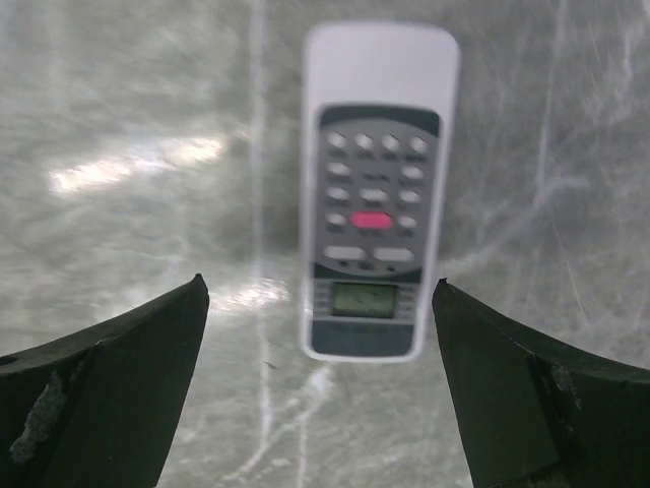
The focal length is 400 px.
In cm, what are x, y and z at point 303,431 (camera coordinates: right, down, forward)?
(-1.5, 9.8, 20.6)

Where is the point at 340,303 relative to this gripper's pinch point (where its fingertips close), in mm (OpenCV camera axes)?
(9, 7, 15)

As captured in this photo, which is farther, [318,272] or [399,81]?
[318,272]

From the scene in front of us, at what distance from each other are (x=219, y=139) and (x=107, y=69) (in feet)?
0.160

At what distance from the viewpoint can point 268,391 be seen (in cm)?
19.8

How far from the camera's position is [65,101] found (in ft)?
0.507

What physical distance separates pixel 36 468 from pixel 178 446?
15.8cm

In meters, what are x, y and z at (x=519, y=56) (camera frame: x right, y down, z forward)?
(0.071, -0.070, 0.150)

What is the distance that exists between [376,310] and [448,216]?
50 millimetres

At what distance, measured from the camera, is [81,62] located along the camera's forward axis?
15.0 cm

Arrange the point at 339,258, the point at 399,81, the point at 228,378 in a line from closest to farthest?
the point at 399,81
the point at 339,258
the point at 228,378

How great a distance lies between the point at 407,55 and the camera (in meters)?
0.136

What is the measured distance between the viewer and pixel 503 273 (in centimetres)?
17.9

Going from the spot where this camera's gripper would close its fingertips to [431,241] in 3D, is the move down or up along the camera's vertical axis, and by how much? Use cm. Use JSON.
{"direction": "up", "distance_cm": 1.9}

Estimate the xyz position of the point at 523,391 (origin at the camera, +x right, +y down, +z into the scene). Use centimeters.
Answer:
(3.9, 3.0, 8.0)

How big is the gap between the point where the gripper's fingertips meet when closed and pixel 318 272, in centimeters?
1.3

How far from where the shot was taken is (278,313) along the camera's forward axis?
0.604 feet

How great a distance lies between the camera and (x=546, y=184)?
0.166m

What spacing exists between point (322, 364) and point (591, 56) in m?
0.171

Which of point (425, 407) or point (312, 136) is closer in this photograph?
point (312, 136)

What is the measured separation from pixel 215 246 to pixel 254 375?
0.223 feet

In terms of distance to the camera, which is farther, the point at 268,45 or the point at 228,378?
the point at 228,378

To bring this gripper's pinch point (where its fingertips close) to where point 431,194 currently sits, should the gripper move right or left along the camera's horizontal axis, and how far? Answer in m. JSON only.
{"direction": "right", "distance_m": 0.043}

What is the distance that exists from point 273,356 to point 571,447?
0.477 feet

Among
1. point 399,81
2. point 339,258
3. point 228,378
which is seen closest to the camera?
point 399,81

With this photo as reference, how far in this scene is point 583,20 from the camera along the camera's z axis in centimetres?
14.7

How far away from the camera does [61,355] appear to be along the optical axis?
0.080m
